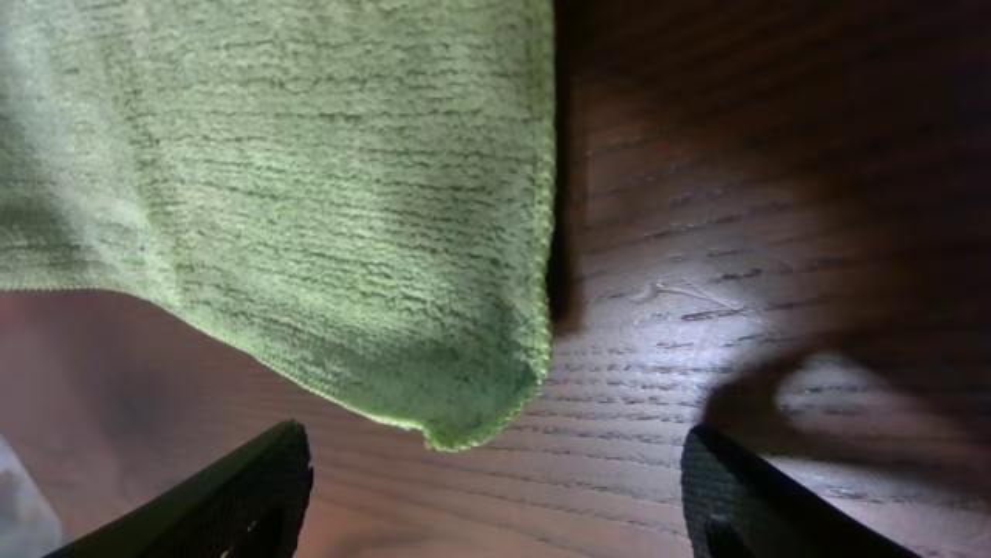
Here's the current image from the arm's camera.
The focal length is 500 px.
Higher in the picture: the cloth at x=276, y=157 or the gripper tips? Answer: The cloth at x=276, y=157.
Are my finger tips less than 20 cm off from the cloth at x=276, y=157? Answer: Yes.
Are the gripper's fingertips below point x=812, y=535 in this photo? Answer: No.
